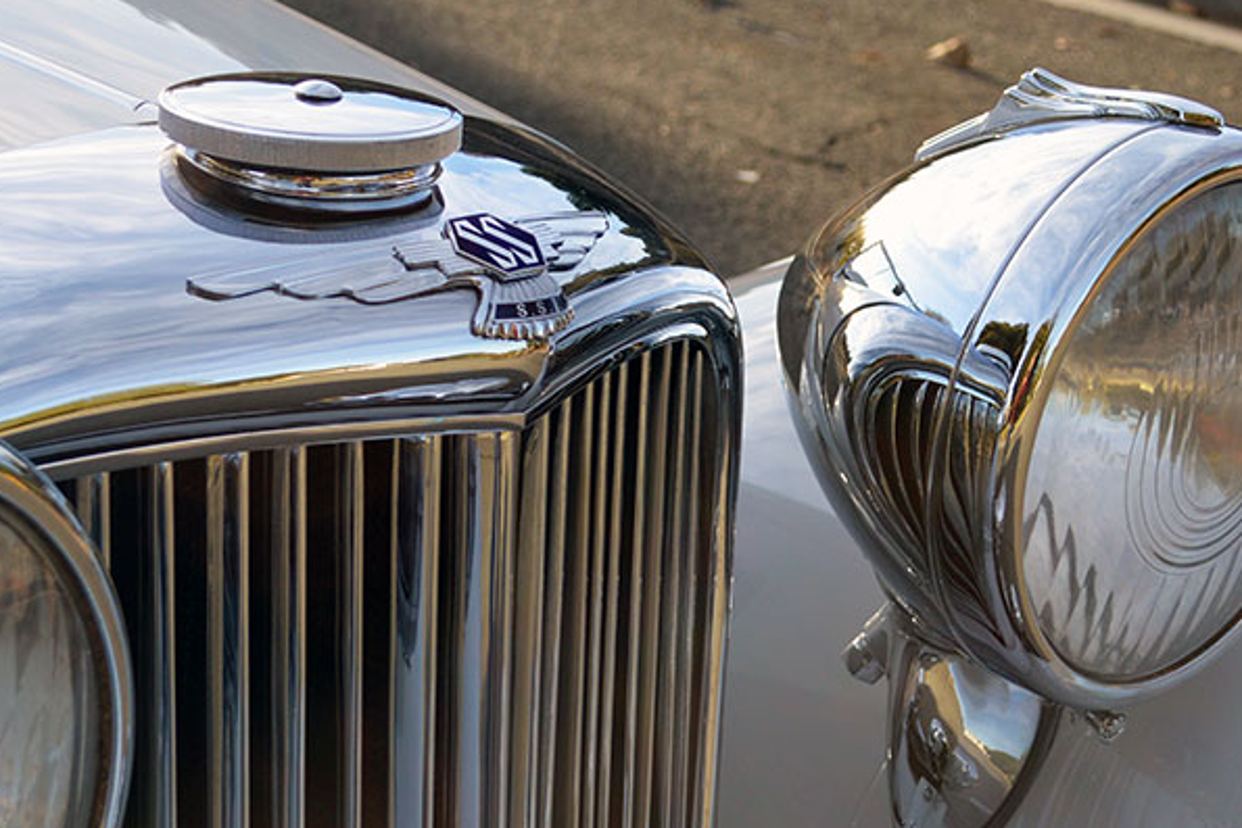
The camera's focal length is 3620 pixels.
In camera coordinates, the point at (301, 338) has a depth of 118 centimeters.
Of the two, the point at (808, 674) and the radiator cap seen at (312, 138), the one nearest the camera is the radiator cap seen at (312, 138).
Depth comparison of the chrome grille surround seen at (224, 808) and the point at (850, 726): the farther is the point at (850, 726).
